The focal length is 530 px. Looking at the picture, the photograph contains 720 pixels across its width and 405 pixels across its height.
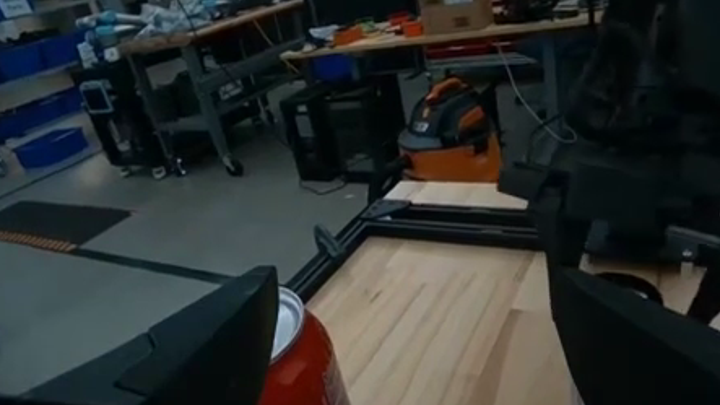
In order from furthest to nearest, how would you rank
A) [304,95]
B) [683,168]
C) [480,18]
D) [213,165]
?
[213,165], [304,95], [480,18], [683,168]

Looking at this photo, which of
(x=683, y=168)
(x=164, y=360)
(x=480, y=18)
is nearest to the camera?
(x=164, y=360)

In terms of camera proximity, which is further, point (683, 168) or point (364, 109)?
point (364, 109)

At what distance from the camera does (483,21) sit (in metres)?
2.547

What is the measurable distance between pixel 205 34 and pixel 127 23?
25.96 inches

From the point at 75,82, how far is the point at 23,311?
6.259 ft

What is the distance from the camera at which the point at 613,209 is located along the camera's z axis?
0.859 feet

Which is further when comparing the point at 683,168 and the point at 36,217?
the point at 36,217

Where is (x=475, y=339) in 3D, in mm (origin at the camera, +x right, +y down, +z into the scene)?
(121, 143, 549)

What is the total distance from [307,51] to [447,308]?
276.4cm

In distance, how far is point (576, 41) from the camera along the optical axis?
2.578 metres

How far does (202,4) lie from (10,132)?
102.81 inches

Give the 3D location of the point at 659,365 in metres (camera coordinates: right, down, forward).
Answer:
(0.042, 0.023, 0.073)

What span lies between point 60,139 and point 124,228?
2095 millimetres

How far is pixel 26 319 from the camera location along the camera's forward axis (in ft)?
8.224

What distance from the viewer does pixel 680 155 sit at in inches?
10.17

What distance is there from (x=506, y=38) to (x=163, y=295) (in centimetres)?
206.1

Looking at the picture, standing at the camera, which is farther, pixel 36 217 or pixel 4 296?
pixel 36 217

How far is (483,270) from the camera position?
0.654 m

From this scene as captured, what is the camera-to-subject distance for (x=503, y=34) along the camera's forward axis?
2492 millimetres

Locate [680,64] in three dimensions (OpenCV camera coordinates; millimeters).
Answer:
(136, -59, 219)

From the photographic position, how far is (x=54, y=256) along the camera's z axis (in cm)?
307.5

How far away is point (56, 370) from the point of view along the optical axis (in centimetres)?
210.0
